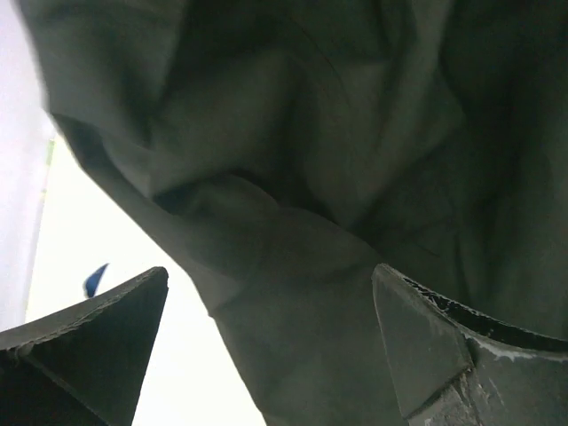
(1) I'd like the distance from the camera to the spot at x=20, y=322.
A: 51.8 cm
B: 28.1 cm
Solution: A
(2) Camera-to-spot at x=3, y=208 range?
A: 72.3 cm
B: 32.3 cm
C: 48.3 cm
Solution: C
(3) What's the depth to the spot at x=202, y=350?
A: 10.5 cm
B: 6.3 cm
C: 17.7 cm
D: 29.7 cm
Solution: D
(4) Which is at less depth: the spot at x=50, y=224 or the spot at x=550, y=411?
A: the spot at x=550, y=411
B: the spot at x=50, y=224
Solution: A
